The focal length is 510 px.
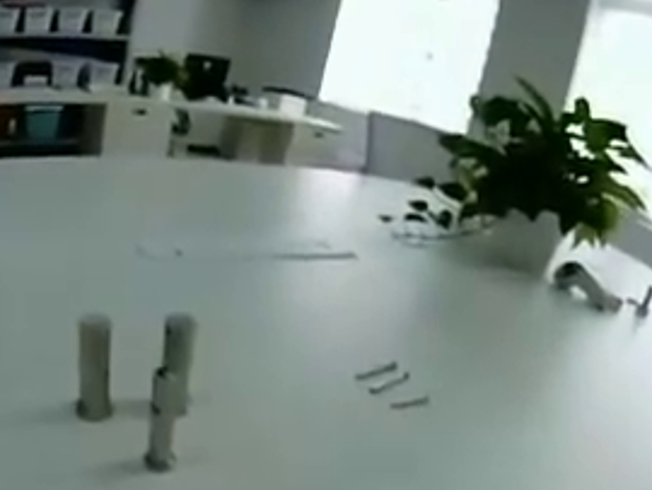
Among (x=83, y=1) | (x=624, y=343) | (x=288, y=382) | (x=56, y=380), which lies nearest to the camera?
(x=56, y=380)

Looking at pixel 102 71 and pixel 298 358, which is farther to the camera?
pixel 102 71

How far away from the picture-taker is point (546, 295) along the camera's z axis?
2.715ft

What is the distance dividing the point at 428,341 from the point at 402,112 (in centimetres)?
347.1

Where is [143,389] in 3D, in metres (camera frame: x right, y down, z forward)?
(-0.125, 0.097, 0.325)

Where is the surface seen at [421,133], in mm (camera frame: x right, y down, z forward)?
(356, -424, 1866)

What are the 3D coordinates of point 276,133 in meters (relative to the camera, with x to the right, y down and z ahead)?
(-0.323, -0.784, 3.515)

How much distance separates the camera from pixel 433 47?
3500 millimetres

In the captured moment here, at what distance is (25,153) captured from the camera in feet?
14.10

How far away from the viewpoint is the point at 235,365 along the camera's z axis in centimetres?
38.2

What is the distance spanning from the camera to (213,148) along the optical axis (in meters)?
4.66

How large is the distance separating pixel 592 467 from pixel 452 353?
0.18m

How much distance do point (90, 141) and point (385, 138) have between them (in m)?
2.21

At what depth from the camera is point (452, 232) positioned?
1.04m

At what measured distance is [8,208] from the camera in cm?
62.1

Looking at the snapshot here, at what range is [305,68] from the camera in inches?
186.26

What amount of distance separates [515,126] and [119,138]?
2.38 m

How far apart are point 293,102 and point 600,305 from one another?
3.40m

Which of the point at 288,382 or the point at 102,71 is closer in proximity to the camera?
the point at 288,382

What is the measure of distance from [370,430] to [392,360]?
11.5 cm

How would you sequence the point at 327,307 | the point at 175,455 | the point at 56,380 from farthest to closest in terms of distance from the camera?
the point at 327,307, the point at 56,380, the point at 175,455

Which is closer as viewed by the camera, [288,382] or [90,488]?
[90,488]

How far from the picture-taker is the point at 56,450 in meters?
0.25
